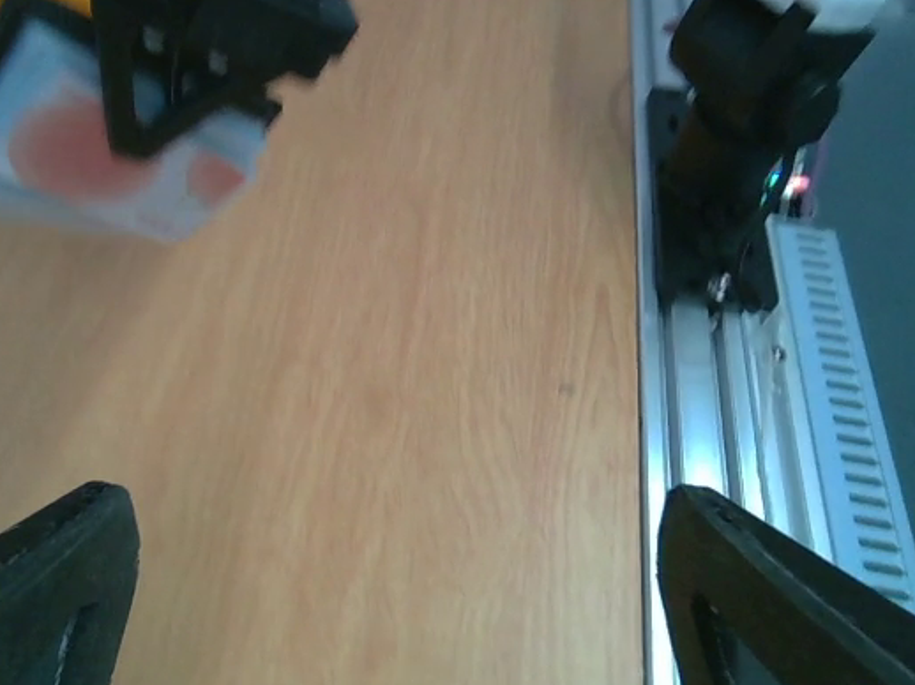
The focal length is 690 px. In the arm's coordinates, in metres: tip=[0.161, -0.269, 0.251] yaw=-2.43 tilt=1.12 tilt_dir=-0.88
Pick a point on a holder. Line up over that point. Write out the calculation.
Holder: at (45, 161)
Where the gripper would land: below the picture
Gap right in the picture ≈ -0.128 m
Gap up in the picture ≈ 0.156 m
Picture right, in the arm's axes = (cos(yaw), sin(yaw)) = (cos(-2.43), sin(-2.43)) = (-0.757, -0.653)
Picture up, in the arm's axes = (-sin(yaw), cos(yaw)) = (0.653, -0.757)
Move = gap right · picture right + gap up · picture up = -0.128 · (-0.757, -0.653) + 0.156 · (0.653, -0.757) = (0.199, -0.035) m
Target = tip + move = (0.161, -0.269) + (0.199, -0.035) = (0.360, -0.304) m
Length of the move = √(0.199² + (-0.035)²) = 0.202 m
Lined up to begin with (within 0.02 m)? 0.202 ≥ 0.02, so no
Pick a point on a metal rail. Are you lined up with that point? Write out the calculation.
Metal rail: at (716, 391)
Where the gripper would land: below the picture
Gap right in the picture ≈ 0.187 m
Gap up in the picture ≈ 0.158 m
Picture right, in the arm's axes = (cos(yaw), sin(yaw)) = (cos(-2.43), sin(-2.43)) = (-0.757, -0.653)
Picture up, in the arm's axes = (-sin(yaw), cos(yaw)) = (0.653, -0.757)
Move = gap right · picture right + gap up · picture up = 0.187 · (-0.757, -0.653) + 0.158 · (0.653, -0.757) = (-0.038, -0.242) m
Target = tip + move = (0.161, -0.269) + (-0.038, -0.242) = (0.123, -0.511) m
Length of the move = √((-0.038)² + (-0.242)²) = 0.245 m
Lined up (within 0.02 m)? 0.245 ≥ 0.02, so no
